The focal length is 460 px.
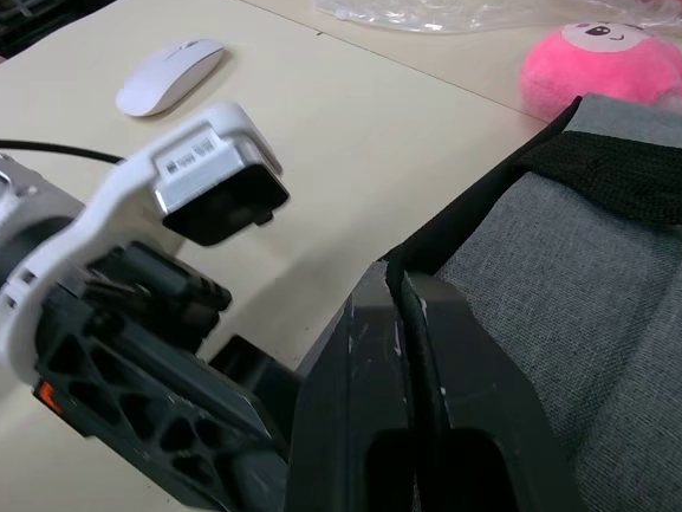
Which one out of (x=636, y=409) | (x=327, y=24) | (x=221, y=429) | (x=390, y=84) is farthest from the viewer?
(x=327, y=24)

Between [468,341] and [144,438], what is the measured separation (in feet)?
0.304

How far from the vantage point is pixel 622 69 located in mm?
247

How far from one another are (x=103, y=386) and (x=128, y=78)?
1.235 ft

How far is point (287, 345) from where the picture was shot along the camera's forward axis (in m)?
0.242

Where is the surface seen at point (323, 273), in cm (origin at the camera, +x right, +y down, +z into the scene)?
(-1.0, 1.0, 26.5)

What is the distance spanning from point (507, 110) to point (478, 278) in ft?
0.802

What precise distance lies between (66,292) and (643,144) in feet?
0.605

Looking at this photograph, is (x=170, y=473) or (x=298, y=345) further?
(x=298, y=345)

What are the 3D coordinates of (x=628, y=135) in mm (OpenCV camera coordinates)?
(101, -42, 161)

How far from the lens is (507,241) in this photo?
121mm

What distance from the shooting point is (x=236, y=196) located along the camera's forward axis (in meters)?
0.165

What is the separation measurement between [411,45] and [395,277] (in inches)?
13.93

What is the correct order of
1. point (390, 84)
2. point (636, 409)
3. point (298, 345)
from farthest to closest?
point (390, 84) → point (298, 345) → point (636, 409)

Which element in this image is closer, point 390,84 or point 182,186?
point 182,186

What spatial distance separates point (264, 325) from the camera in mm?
252

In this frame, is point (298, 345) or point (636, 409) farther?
point (298, 345)

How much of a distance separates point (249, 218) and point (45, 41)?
53.7cm

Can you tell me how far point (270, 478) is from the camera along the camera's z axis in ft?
0.352

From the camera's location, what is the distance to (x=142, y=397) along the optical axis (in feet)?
0.405

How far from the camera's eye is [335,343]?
7.0 centimetres

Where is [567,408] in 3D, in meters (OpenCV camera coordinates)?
(0.046, 0.031, 0.092)

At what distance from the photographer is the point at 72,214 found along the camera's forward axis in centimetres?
18.4
